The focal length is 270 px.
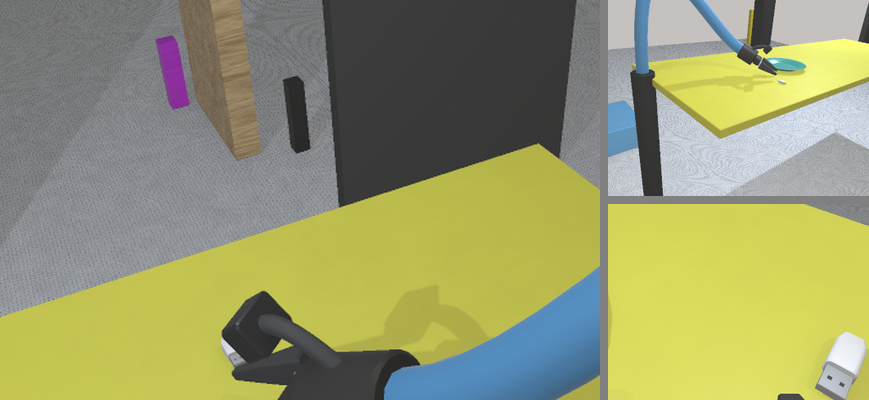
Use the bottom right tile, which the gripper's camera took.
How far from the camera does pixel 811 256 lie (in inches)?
7.78

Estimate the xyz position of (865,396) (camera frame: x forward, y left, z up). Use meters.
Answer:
(0.123, -0.056, -0.041)

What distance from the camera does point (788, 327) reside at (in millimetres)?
147

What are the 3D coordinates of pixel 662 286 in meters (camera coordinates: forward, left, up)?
(0.161, 0.046, 0.010)

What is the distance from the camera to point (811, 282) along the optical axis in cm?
17.6

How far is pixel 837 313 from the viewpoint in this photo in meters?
0.158

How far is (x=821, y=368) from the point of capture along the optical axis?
0.429 feet

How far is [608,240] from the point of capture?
0.191 m

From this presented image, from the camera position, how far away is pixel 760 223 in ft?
0.743

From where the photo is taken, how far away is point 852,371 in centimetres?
11.9

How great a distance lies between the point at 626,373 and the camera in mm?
119

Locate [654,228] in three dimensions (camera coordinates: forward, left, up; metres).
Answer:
(0.208, 0.066, 0.058)
